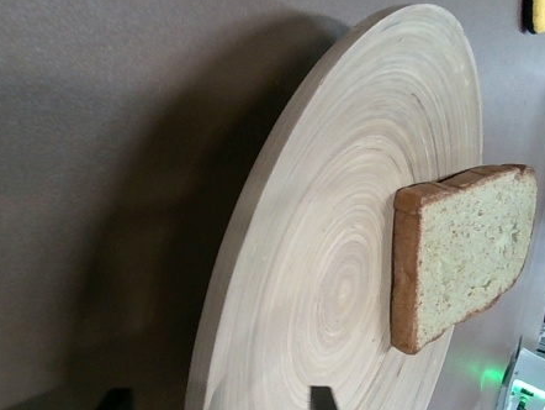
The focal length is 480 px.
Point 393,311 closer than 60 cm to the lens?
Yes
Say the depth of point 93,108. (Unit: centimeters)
13.5 cm
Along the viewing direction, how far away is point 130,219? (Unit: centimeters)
15.3 cm
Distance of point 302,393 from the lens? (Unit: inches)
9.6 in
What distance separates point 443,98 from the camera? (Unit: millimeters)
282 mm
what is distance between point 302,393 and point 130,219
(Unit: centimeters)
14.3 cm
